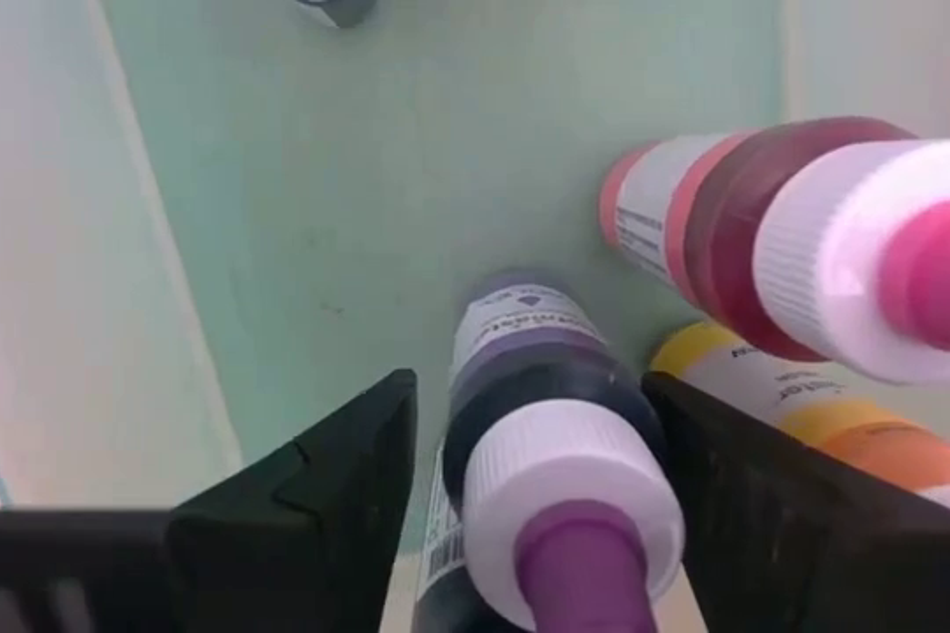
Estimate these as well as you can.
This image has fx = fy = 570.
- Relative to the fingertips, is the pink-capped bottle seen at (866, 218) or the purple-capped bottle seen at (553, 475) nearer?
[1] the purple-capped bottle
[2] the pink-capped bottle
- [1]
